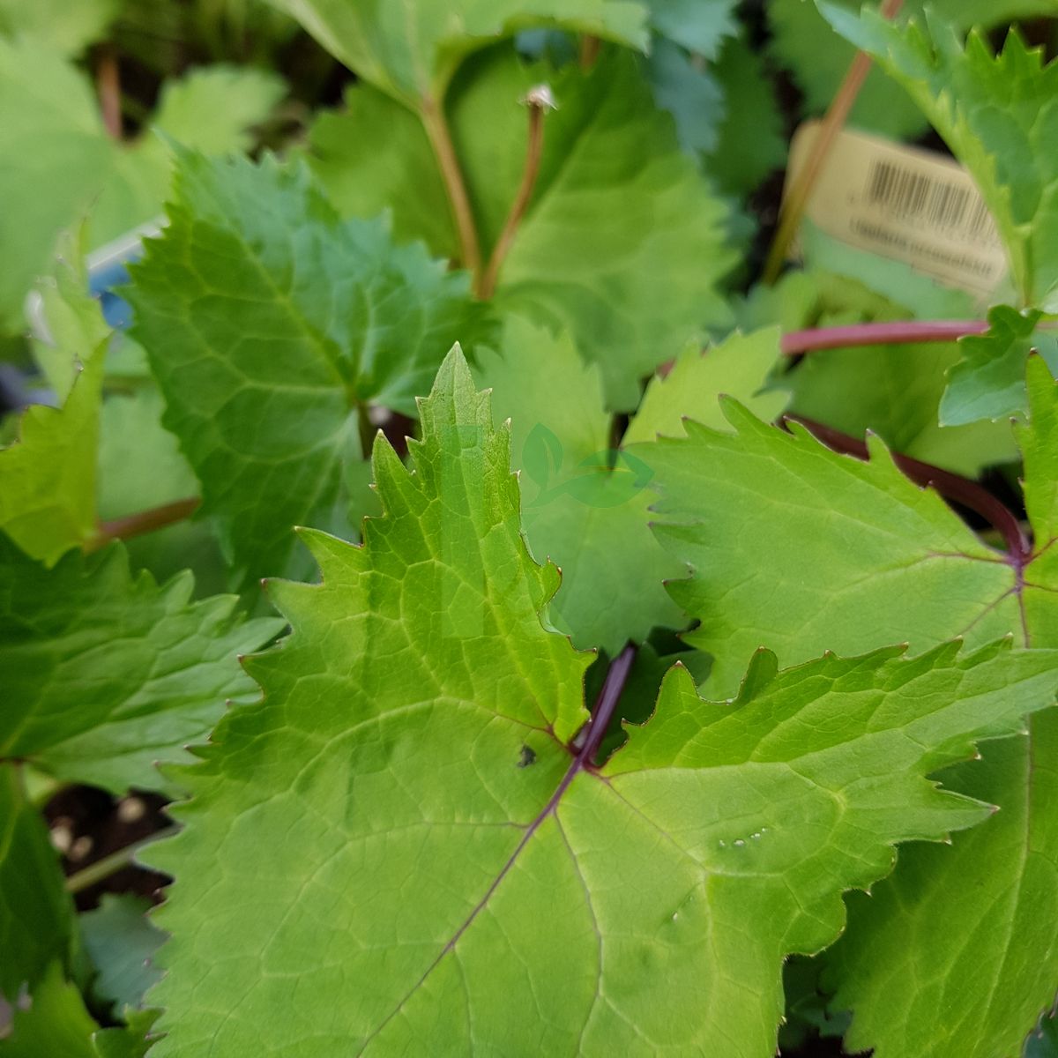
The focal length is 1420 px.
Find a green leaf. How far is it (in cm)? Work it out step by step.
Position in the image: (285, 347)
Endpoints: (271, 160), (287, 572)
Span in pixels = √((287 - 271)² + (572 - 160)²) = 412 px
Physical span ≈ 8.1 cm
Distance = focal length × physical span / span in pixels = 1420 × 8.1 / 412 = 27.9 cm
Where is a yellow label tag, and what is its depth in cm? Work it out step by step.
Position in the image: (903, 206)
Endpoints: (790, 145), (1006, 265)
Span in pixels = √((1006 - 790)² + (265 - 145)²) = 247 px
Physical span ≈ 5.8 cm
Distance = focal length × physical span / span in pixels = 1420 × 5.8 / 247 = 33.3 cm
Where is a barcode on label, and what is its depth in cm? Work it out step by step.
Position in the image: (931, 202)
Endpoints: (868, 175), (998, 234)
Span in pixels = √((998 - 868)² + (234 - 175)²) = 143 px
Physical span ≈ 3.3 cm
Distance = focal length × physical span / span in pixels = 1420 × 3.3 / 143 = 32.8 cm
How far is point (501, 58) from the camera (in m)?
0.32
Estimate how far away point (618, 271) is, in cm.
32.0
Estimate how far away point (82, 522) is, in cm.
28.1
